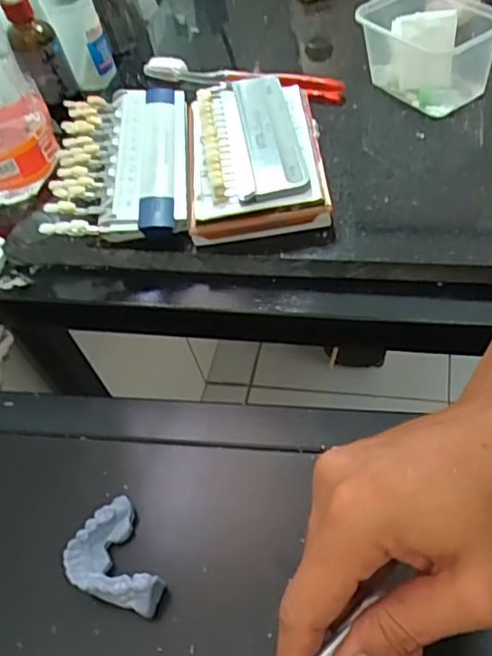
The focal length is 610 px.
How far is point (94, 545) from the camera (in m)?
0.331
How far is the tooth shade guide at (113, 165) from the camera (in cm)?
45.4
